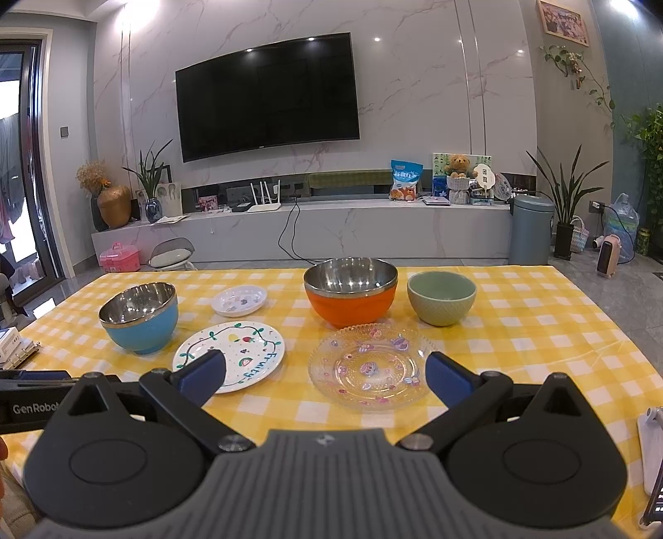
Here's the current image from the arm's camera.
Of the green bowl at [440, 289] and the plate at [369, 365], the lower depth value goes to the plate.
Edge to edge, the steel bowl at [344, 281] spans 11 centimeters.
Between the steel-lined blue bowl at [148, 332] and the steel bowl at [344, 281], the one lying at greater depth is the steel bowl.
